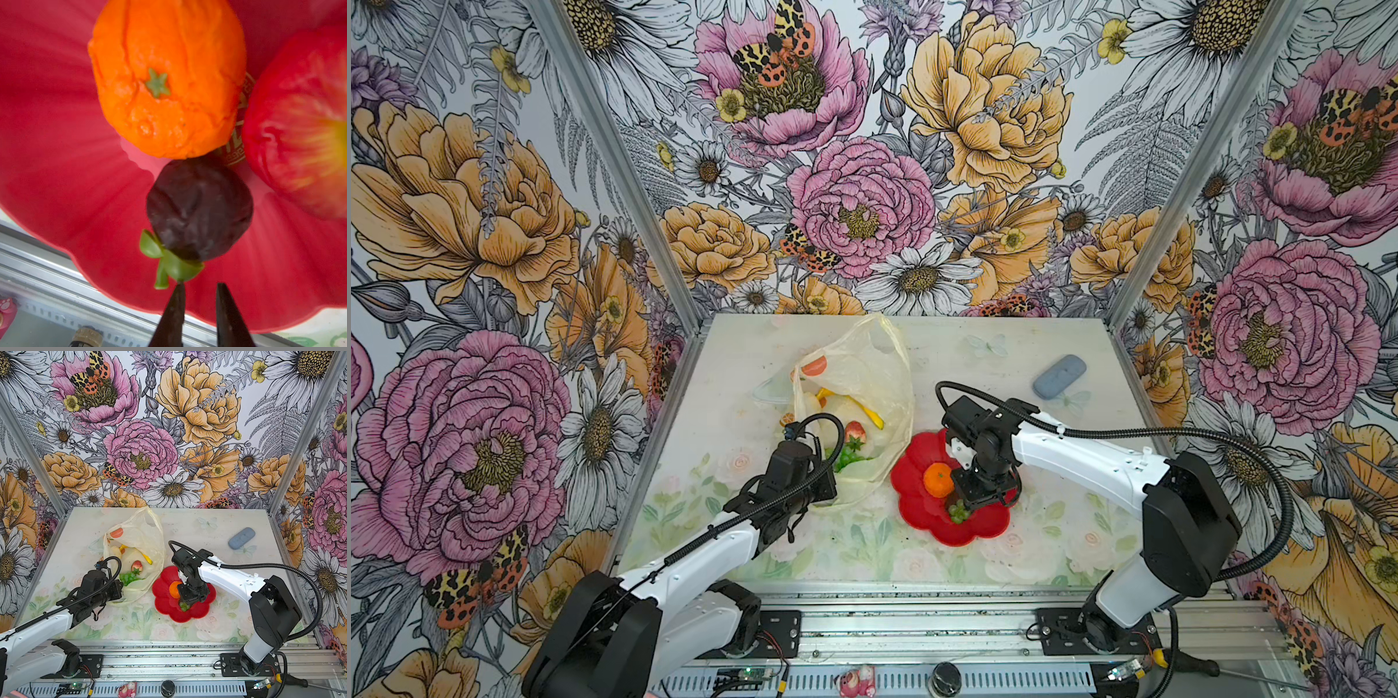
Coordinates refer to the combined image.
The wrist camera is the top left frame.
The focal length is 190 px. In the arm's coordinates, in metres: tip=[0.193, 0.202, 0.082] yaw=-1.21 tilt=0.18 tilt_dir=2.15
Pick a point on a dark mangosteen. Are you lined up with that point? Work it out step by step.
Dark mangosteen: at (200, 207)
Going straight down, the gripper lands at: (199, 280)
Error right in the picture: about -0.002 m
Error up in the picture: about 0.037 m
Picture right, in the arm's axes = (cos(yaw), sin(yaw)) = (cos(-1.21), sin(-1.21)) = (0.353, -0.936)
Picture up, in the arm's axes = (-sin(yaw), cos(yaw)) = (0.936, 0.353)
Move = error right * picture right + error up * picture up = -0.002 * (0.353, -0.936) + 0.037 * (0.936, 0.353) = (0.034, 0.015) m
Target = tip + move = (0.193, 0.202) + (0.034, 0.015) = (0.227, 0.217) m
Length of the move = sqrt(0.034^2 + 0.015^2) = 0.037 m
Lined up (within 0.02 m)? 0.037 >= 0.02, so no
